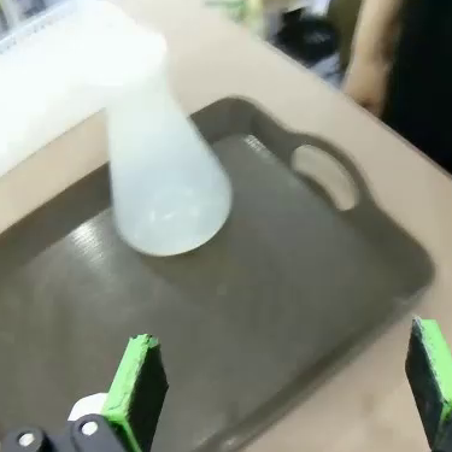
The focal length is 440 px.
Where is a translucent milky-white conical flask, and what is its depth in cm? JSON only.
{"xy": [171, 188], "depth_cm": 32.1}
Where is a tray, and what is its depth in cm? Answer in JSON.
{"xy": [257, 312], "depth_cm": 34.4}
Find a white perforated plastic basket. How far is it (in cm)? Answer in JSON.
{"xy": [18, 94], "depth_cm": 53.1}
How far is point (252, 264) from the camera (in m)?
0.37
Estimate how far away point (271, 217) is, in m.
0.39
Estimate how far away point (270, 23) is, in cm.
189.8
